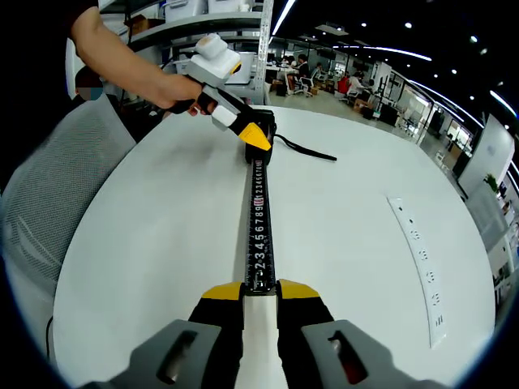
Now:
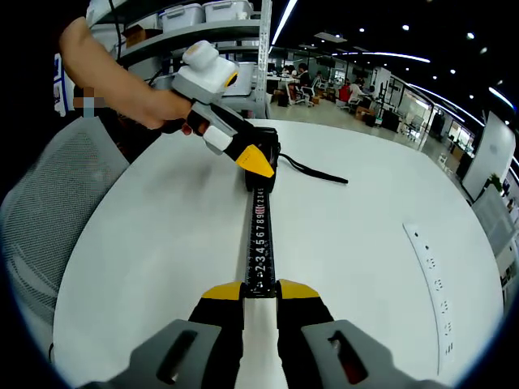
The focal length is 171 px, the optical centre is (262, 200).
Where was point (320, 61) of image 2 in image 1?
[321, 52]
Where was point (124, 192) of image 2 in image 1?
[131, 167]
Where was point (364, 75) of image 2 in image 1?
[364, 69]
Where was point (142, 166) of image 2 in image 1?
[148, 144]
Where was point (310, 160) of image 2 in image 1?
[304, 142]
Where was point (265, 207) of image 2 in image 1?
[262, 172]
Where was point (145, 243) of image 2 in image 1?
[153, 207]
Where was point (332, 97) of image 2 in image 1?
[330, 89]
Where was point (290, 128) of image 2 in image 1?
[288, 114]
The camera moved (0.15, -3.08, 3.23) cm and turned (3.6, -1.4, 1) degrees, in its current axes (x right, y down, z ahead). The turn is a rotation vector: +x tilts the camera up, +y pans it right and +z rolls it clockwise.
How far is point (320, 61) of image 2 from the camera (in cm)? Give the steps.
Match in image 1: (321, 52)
Lens distortion: too large to triangulate
Estimated depth ≈ 392.5 cm
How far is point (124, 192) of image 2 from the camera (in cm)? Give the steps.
Match in image 1: (131, 167)
Lens distortion: too large to triangulate
Estimated depth ≈ 24.8 cm
